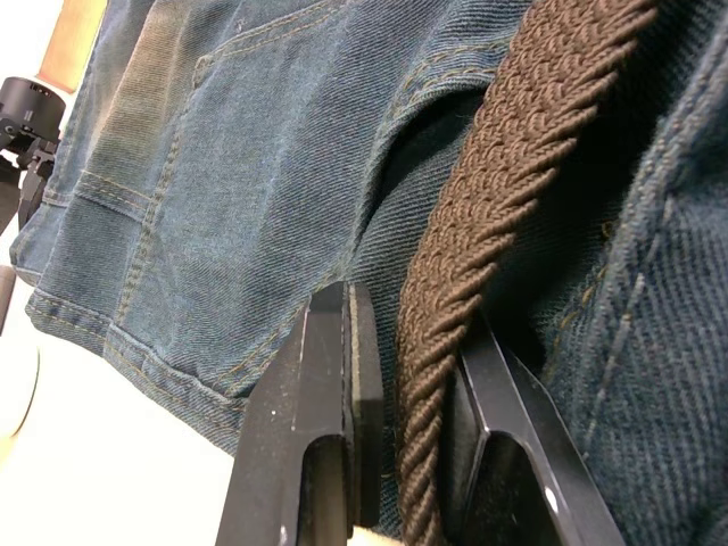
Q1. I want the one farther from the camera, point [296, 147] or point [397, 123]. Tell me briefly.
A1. It's point [296, 147].

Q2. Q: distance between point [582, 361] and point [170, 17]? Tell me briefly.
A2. That's roughly 281 mm.

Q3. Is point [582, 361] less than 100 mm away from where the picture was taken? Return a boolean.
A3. True

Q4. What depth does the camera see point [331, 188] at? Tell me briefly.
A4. About 127 mm.

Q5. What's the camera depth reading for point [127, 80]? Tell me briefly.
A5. That's 229 mm.

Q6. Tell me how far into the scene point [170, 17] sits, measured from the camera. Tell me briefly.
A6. Close to 253 mm.

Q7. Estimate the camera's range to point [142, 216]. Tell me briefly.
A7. Approximately 221 mm.

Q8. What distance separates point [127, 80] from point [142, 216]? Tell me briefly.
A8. That's roughly 73 mm.

